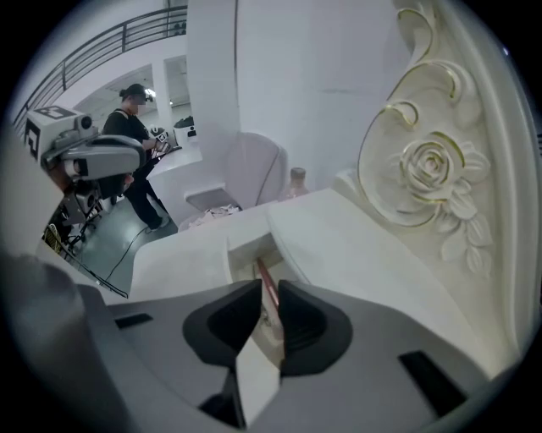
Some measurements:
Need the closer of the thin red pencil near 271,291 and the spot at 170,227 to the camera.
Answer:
The thin red pencil near 271,291 sits closer.
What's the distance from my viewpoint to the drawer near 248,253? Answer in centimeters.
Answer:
The drawer near 248,253 sits about 16.7 cm away.
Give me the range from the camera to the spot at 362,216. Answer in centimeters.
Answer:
Approximately 16.0 cm.
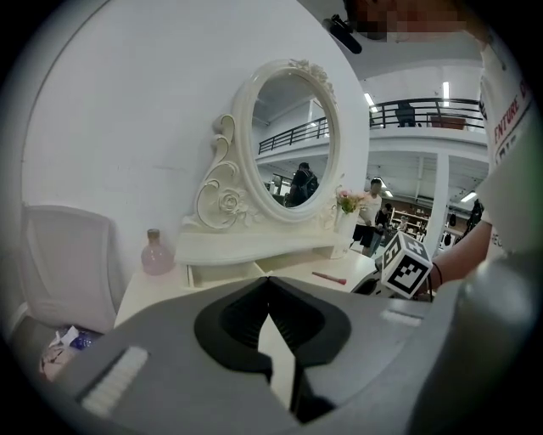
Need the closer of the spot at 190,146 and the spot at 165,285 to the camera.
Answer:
The spot at 165,285 sits closer.
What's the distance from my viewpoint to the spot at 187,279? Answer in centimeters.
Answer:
The spot at 187,279 sits about 20.7 cm away.
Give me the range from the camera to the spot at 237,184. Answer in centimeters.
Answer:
Approximately 35.1 cm.
